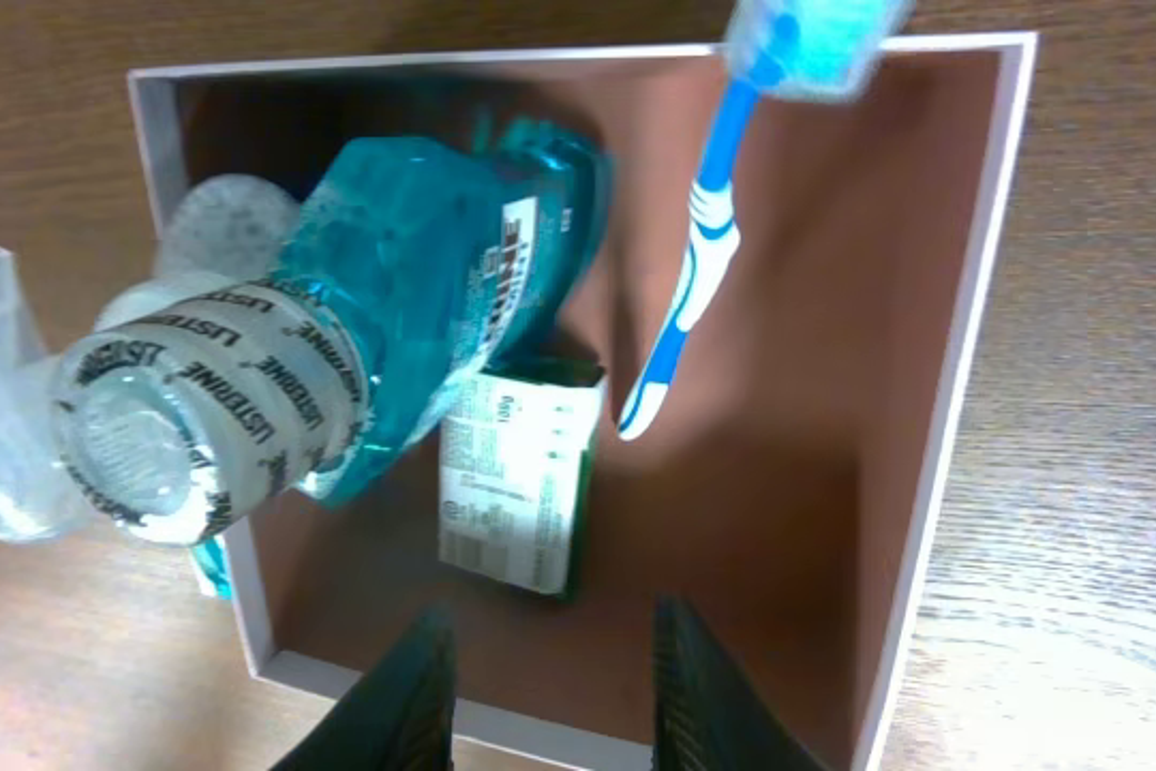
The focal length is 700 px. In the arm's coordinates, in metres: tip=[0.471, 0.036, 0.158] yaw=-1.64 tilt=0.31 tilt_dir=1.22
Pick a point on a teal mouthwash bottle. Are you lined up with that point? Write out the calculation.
Teal mouthwash bottle: at (270, 386)
Going straight down, the gripper lands at: (672, 342)
Offset right in the picture ≈ -0.037 m
Offset up in the picture ≈ 0.032 m (as if seen from straight overhead; perspective puts the point's pixel below the landing spot)
Picture right, in the arm's axes = (cos(yaw), sin(yaw)) = (cos(-1.64), sin(-1.64)) = (-0.069, -0.998)
Picture up, in the arm's axes = (-sin(yaw), cos(yaw)) = (0.998, -0.069)
Move = offset right × picture right + offset up × picture up = -0.037 × (-0.069, -0.998) + 0.032 × (0.998, -0.069) = (0.034, 0.035) m
Target = tip + move = (0.471, 0.036) + (0.034, 0.035) = (0.505, 0.071) m
Distance to move = √(0.034² + 0.035²) = 0.049 m
Lined up (within 0.02 m)? 0.049 ≥ 0.02, so no
